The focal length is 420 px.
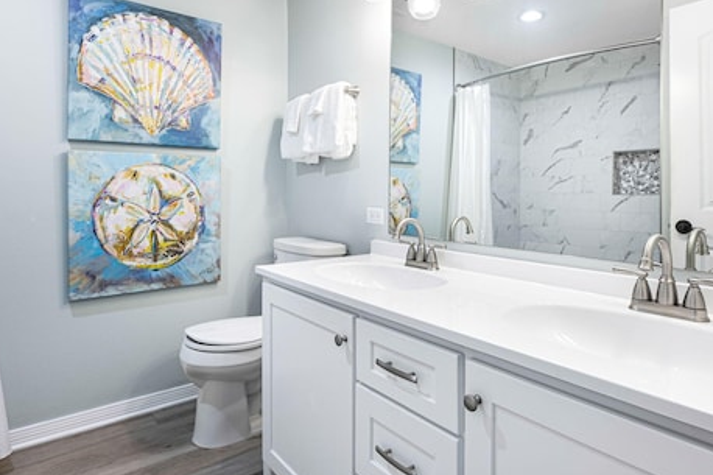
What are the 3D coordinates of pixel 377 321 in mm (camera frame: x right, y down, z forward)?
(57, 211, 1102)

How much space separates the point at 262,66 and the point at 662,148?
2.11 meters

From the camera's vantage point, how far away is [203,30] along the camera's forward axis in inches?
86.6

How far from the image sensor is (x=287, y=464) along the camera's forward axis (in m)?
1.53

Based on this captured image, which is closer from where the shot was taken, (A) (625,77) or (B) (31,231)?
(A) (625,77)

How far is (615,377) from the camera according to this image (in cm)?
64

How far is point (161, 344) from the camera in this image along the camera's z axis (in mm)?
2292

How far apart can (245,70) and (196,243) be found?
1.02m

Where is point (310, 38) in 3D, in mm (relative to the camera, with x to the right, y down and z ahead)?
(-256, -1132, 2305)

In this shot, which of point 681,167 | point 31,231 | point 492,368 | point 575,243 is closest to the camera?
point 492,368

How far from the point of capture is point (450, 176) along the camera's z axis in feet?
5.41

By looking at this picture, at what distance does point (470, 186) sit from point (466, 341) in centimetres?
86

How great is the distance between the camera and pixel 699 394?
59 cm

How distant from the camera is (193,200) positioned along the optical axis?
7.41 feet

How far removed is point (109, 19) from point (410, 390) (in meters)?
2.12

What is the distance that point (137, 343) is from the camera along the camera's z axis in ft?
7.30

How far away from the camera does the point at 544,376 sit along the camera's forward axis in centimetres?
74

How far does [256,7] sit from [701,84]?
2.25 meters

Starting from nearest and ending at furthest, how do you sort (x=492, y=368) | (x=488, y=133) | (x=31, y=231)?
(x=492, y=368)
(x=488, y=133)
(x=31, y=231)

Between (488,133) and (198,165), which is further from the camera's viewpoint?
(198,165)

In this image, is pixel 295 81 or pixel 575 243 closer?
pixel 575 243

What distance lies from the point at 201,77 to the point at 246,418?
172cm

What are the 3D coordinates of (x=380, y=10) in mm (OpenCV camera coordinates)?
(114, -1050, 1854)
